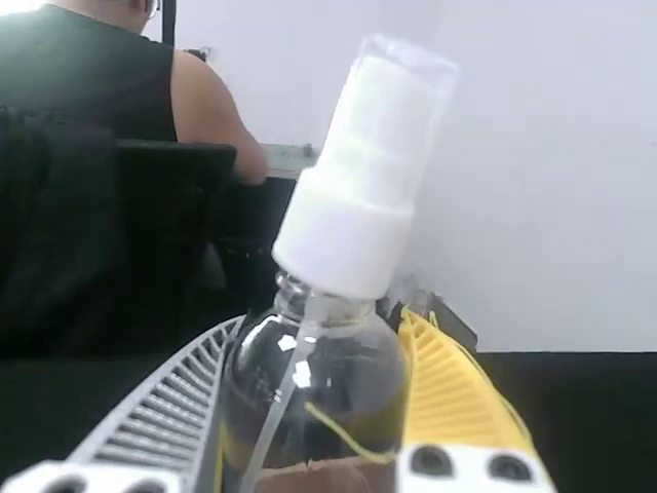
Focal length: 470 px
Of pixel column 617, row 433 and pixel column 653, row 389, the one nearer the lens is pixel column 617, row 433.
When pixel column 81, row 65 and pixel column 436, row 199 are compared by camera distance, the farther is pixel column 436, row 199.
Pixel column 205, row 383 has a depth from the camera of 9.9 cm.
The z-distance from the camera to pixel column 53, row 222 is 51.3 cm.
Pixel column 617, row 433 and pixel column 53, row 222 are 58.8 cm apart.
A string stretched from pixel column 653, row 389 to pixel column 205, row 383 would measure 53.6 cm.
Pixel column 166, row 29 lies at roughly 148.8 cm from the camera.
